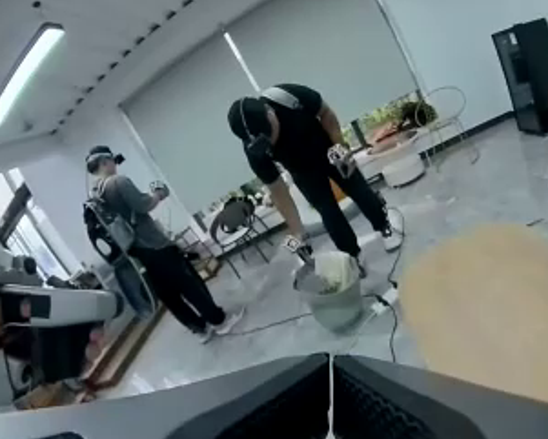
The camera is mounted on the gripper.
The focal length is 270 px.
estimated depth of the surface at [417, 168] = 249 centimeters.
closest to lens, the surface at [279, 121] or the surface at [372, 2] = The surface at [279, 121].
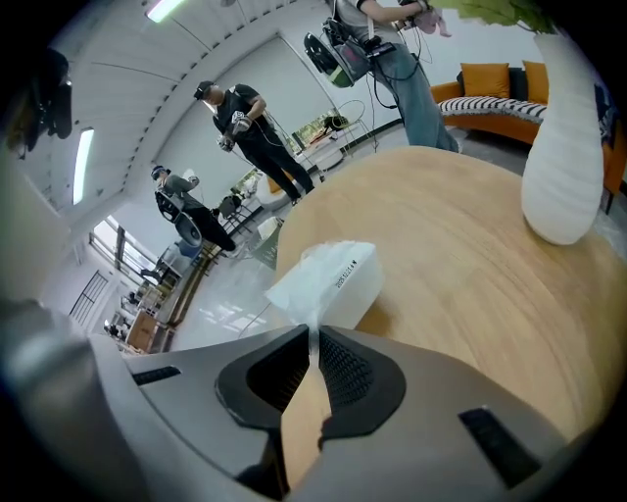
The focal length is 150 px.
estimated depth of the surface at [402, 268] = 16 centimeters.
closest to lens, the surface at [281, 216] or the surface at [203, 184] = The surface at [281, 216].
